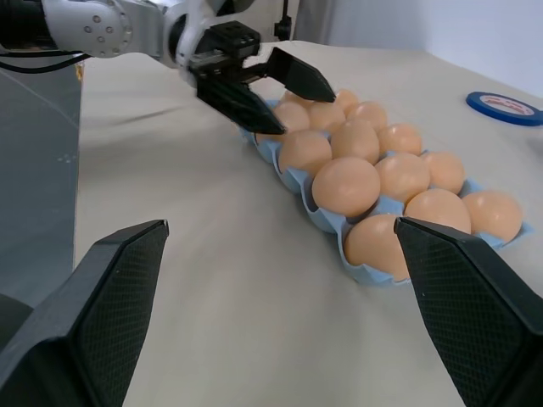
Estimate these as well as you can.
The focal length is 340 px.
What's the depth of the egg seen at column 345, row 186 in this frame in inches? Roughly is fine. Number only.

8

